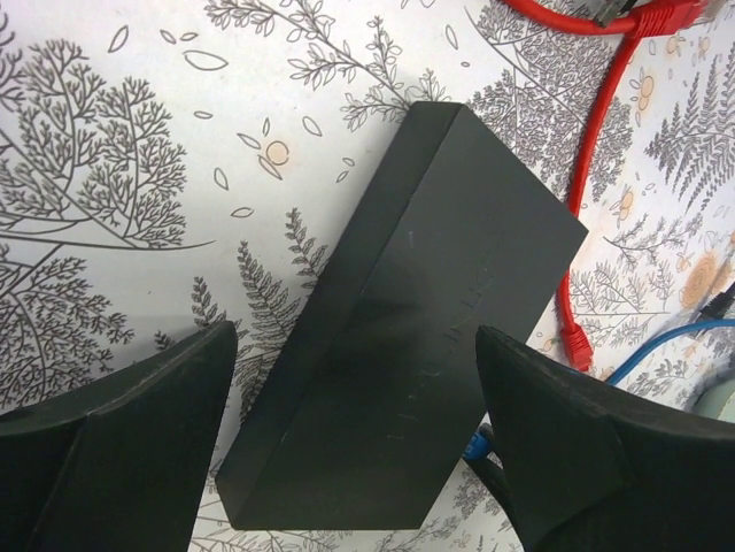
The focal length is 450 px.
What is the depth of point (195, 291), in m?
0.142
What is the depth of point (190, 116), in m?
0.124
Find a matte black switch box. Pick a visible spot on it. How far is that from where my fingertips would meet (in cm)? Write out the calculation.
Where the fingertips would meet: at (354, 334), depth ≈ 14.9 cm
Matte black switch box: at (455, 244), depth ≈ 15.9 cm
Forward = object depth − fingertip depth = 15.9 − 14.9 = 1.0 cm
Right of the fingertips ≈ 3.5 cm
Down from the fingertips ≈ -3.1 cm
Straight-line distance = √(forward² + right² + down²) = √(1.0² + 3.5² + (-3.1)²) = 4.8 cm
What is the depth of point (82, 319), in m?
0.127
